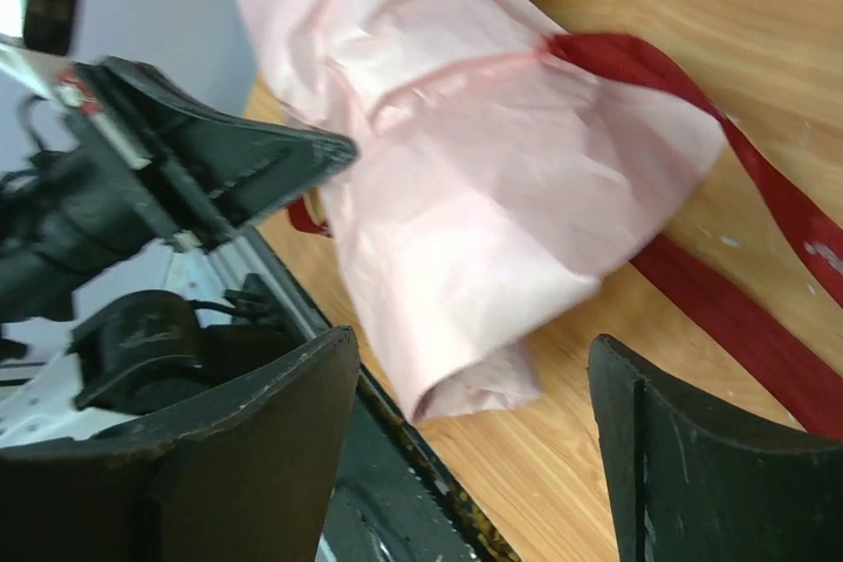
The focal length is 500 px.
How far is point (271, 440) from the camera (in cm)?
9.3
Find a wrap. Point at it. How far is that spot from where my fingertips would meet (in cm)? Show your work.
Where the fingertips would meet: pixel (471, 339), depth ≈ 14.9 cm
Wrap: pixel (470, 199), depth ≈ 20.3 cm
Ahead = object depth − fingertip depth = 20.3 − 14.9 = 5.4 cm
Right of the fingertips ≈ -0.3 cm
Down from the fingertips ≈ -5.0 cm
Distance = √(ahead² + right² + down²) = √(5.4² + (-0.3)² + (-5.0)²) = 7.4 cm
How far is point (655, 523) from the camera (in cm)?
8.7
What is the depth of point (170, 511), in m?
0.07
